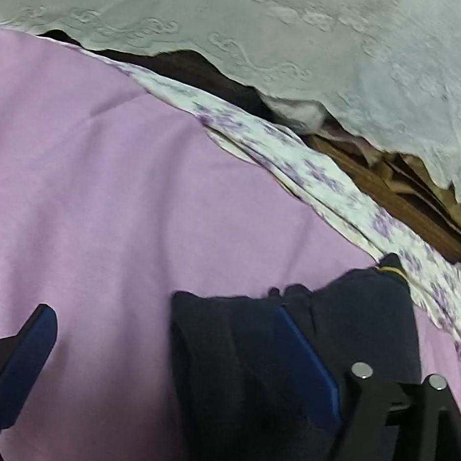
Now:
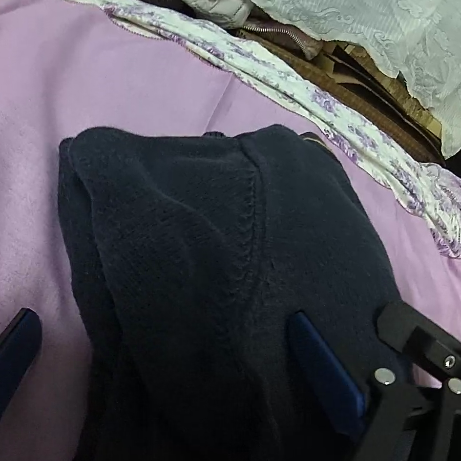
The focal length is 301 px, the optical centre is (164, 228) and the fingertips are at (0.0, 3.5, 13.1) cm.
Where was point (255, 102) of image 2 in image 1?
[326, 237]
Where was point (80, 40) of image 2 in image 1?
[182, 160]
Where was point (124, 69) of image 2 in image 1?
[222, 202]
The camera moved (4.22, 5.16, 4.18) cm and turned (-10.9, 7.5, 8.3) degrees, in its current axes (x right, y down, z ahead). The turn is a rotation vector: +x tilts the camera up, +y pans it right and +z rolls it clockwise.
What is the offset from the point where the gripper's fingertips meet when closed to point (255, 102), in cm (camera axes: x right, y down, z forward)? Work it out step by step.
Match in image 1: (326, 237)
Lens distortion: too large to triangulate
Depth ≈ 26.1 cm
Right of the camera ≈ 8.7 cm
Down from the camera ≈ -12.1 cm
From the fingertips = (right, down, depth) − fingertips = (8.7, -12.1, 26.1) − (0.0, 3.5, 13.1) = (8.7, -15.6, 13.0) cm
Between the fingers? no
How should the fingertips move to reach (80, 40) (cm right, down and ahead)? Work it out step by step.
Match in image 1: (182, 160)
Lens distortion: too large to triangulate
Depth ≈ 22.5 cm
Right of the camera ≈ -7.6 cm
Down from the camera ≈ -16.9 cm
From the fingertips = (right, down, depth) − fingertips = (-7.6, -16.9, 22.5) − (0.0, 3.5, 13.1) = (-7.6, -20.4, 9.4) cm
Between the fingers? no
